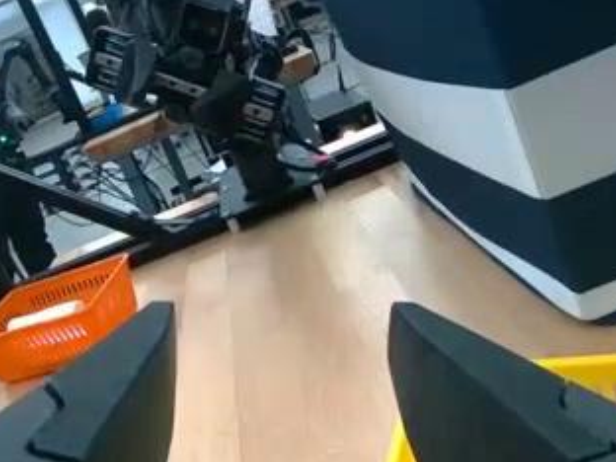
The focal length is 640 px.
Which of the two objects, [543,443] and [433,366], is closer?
[543,443]

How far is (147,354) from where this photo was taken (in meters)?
0.08

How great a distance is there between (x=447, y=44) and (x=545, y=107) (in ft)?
0.21

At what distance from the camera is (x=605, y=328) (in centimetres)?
38.6

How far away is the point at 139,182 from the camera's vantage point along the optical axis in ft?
6.52

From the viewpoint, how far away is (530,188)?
35.5 cm

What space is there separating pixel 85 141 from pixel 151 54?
156.6cm

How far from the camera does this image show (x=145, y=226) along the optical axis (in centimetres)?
75.3

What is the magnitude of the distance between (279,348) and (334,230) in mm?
193

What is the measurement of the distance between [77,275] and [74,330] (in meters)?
0.11

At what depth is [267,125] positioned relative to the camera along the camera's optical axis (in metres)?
0.61

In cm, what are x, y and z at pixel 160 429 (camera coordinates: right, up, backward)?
(-2.1, -2.8, -8.9)

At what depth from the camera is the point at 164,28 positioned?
582 mm

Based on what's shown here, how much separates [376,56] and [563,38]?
19.9 cm

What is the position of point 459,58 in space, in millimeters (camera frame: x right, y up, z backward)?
(79, 91, -349)

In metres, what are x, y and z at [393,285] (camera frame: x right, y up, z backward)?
(0.065, -0.042, -0.512)

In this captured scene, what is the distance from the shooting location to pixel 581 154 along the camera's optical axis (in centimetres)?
33.9

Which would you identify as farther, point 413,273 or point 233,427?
point 413,273

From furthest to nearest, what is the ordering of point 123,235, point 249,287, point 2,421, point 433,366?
point 123,235, point 249,287, point 433,366, point 2,421

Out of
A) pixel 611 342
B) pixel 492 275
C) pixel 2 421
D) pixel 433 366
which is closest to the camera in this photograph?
pixel 2 421

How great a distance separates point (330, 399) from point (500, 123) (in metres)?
0.19

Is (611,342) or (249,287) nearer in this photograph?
(611,342)

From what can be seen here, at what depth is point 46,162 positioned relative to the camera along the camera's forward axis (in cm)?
199.0
